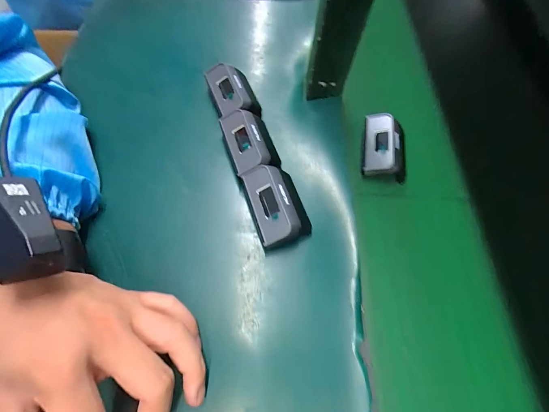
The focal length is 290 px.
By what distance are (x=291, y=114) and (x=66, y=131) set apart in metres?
0.228

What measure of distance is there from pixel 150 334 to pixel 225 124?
0.210 m

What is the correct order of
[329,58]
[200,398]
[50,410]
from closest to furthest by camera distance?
[50,410]
[200,398]
[329,58]

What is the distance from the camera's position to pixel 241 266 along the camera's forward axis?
256mm

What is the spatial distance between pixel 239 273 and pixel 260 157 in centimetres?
10.9

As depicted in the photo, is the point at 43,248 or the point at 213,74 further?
the point at 213,74

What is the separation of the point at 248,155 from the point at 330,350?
0.186m

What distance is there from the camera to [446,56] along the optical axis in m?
0.763

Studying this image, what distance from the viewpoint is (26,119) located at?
9.59 inches

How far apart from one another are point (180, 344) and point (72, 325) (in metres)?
0.067

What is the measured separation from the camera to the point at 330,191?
29.1cm

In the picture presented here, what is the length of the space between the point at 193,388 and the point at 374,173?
0.247 meters

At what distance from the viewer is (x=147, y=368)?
180mm

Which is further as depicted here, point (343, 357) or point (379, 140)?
point (379, 140)

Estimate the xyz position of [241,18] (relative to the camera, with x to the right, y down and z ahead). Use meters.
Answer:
(-0.051, -0.291, 0.447)

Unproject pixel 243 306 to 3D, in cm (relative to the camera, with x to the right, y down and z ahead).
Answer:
(-2.6, 8.4, 24.1)

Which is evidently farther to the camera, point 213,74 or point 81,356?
point 213,74

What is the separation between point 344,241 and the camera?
264mm

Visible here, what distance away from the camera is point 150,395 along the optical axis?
0.176 meters

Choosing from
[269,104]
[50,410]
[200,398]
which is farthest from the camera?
[269,104]

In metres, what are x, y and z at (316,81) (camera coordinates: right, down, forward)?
(0.045, -0.135, 0.312)

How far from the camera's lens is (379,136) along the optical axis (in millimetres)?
318

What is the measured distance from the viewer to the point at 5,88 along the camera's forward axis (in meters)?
0.245
